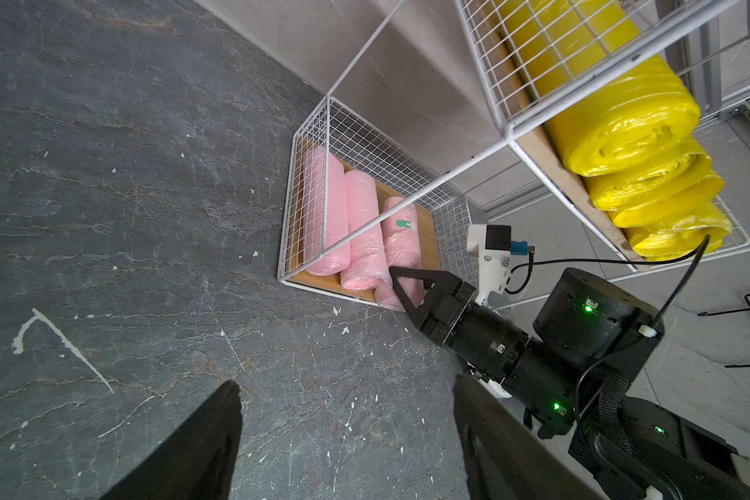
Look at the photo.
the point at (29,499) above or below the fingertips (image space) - Below
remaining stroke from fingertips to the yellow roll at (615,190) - 11.1 centimetres
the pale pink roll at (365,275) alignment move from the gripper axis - Right: 1.7 centimetres, then down: 7.9 centimetres
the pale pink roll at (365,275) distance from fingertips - 20.6 centimetres
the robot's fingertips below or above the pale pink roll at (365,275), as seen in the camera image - Below
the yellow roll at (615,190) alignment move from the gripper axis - Right: 17.1 centimetres, then up: 3.3 centimetres
